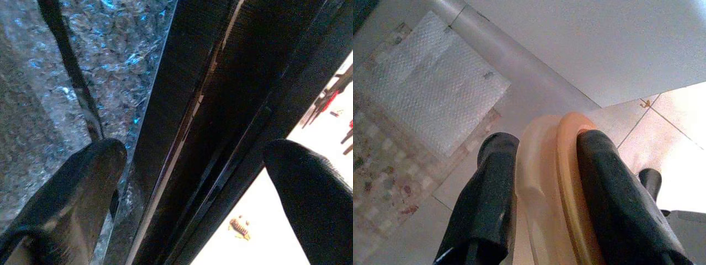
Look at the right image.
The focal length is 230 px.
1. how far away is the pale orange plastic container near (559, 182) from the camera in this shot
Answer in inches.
approx. 2.7in
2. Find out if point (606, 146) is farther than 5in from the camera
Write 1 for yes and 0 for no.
0
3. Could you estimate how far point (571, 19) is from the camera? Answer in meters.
approx. 0.312m
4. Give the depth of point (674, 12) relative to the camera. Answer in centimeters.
approx. 19.0cm
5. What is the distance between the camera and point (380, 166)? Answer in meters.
approx. 0.599m
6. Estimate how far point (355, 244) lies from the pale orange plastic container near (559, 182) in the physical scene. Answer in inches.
approx. 30.7in
